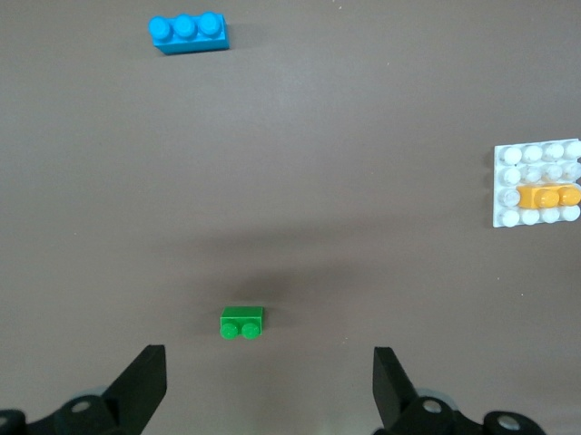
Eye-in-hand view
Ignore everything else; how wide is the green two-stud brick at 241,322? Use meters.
Best guess: 0.065 m.

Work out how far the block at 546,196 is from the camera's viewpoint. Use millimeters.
Depth: 514 mm.

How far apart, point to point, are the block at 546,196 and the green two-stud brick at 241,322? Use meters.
It comes to 0.492 m.

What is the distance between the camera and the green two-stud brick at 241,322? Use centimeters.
The green two-stud brick at 241,322 sits about 53.7 cm away.

